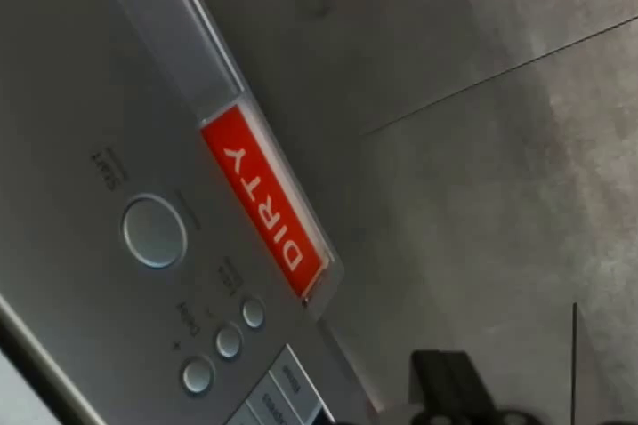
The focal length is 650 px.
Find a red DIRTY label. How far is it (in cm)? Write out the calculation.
Position in the image: (230, 138)
Edges: (218, 117), (311, 283)
Apparent size = √((311 - 218)² + (283 - 117)²) = 190 px
Actual size ≈ 7.5 cm
Distance = focal length · actual size / apparent size = 650 · 7.5 / 190 = 25.7 cm
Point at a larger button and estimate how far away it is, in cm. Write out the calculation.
Position in the image: (155, 237)
Edges: (136, 196), (170, 264)
Apparent size = √((170 - 136)² + (264 - 196)²) = 76 px
Actual size ≈ 2.2 cm
Distance = focal length · actual size / apparent size = 650 · 2.2 / 76 = 18.8 cm
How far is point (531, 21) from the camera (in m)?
0.78
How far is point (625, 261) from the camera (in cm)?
90.5
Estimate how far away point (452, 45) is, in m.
0.81
